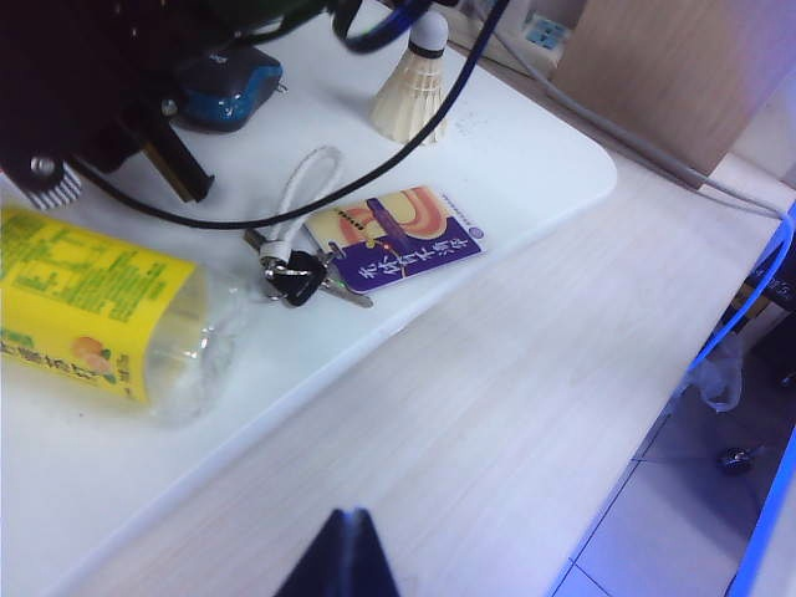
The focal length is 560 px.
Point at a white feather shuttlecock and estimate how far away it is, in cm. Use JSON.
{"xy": [411, 96], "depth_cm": 40.6}
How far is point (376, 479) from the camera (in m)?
0.32
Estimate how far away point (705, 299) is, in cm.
48.8
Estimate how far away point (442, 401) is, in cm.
36.0
